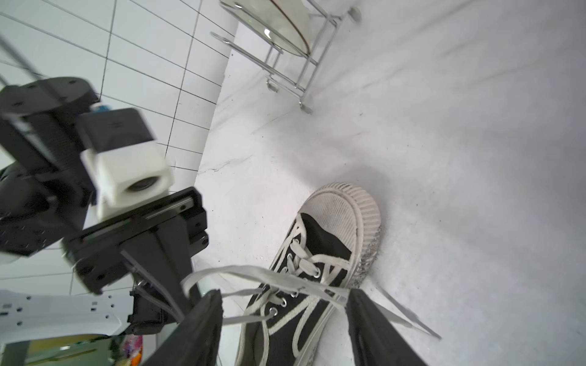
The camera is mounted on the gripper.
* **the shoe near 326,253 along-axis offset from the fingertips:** 9.0 centimeters
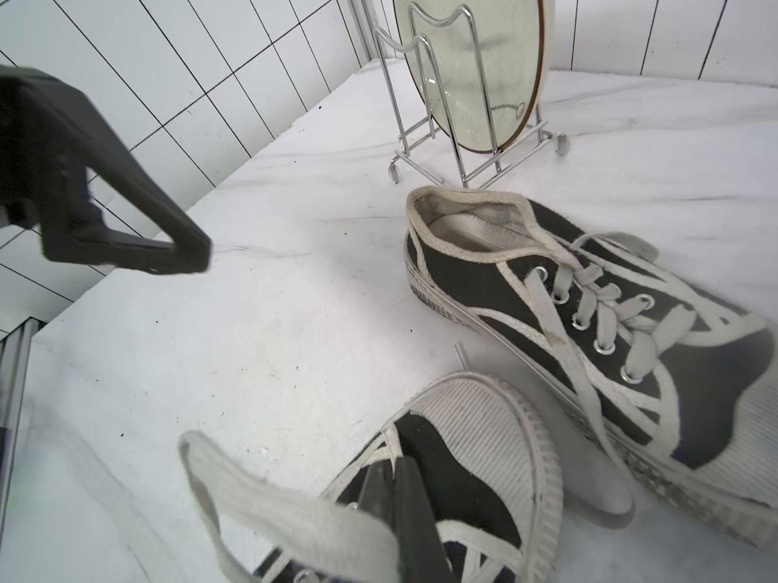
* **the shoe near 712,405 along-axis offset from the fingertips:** 4.1 centimeters
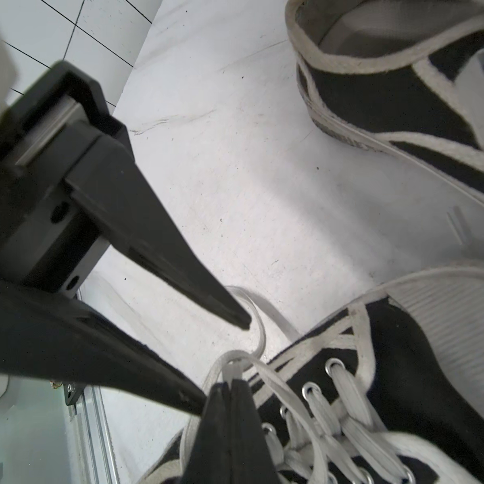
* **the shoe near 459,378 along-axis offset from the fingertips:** 1.1 centimeters
